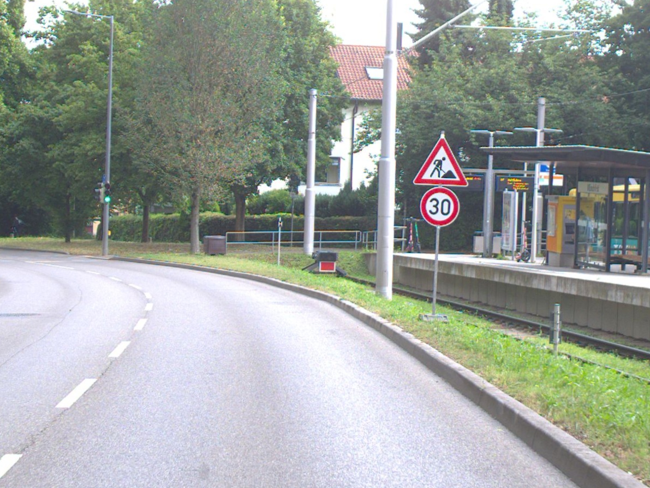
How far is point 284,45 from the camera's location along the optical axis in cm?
7176

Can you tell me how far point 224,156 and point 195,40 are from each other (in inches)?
216

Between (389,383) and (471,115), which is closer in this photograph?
(389,383)

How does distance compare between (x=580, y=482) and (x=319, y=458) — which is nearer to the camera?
(x=580, y=482)

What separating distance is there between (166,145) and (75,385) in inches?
2142

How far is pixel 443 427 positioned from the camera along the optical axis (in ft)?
45.7

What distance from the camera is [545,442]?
496 inches

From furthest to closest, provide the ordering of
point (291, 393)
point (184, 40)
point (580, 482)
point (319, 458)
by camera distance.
point (184, 40), point (291, 393), point (319, 458), point (580, 482)

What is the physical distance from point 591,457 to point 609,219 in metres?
37.4

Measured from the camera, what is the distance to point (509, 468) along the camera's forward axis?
11632 millimetres

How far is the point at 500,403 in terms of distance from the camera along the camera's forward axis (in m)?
15.2

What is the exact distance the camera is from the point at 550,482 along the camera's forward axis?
432 inches

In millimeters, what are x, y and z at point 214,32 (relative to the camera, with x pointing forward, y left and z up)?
(70932, 4199, 7955)

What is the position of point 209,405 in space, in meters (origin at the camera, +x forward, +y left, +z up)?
(15.65, 0.97, -1.34)

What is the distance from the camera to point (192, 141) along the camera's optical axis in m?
70.2

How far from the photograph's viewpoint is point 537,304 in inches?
1829

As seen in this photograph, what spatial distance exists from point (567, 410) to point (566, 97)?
6691 cm

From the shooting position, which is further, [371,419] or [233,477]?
[371,419]

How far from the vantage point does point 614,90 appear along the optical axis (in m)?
79.6

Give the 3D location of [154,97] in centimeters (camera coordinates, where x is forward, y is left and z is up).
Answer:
(7258, 663, 564)

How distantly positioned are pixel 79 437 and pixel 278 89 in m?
58.4

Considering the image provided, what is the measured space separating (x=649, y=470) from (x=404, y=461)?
6.33 feet

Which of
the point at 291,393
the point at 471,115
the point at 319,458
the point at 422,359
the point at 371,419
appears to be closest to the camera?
the point at 319,458
